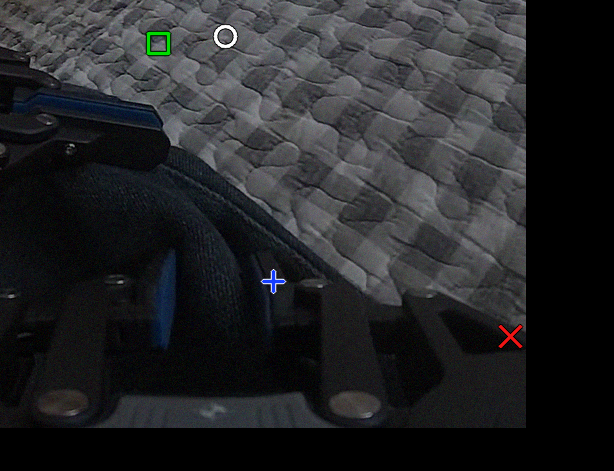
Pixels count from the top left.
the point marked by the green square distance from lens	28.9 centimeters
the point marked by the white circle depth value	27.4 centimeters
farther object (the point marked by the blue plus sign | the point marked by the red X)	the point marked by the blue plus sign
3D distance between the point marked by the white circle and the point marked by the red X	24.3 centimeters
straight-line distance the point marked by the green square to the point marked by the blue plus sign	21.9 centimeters
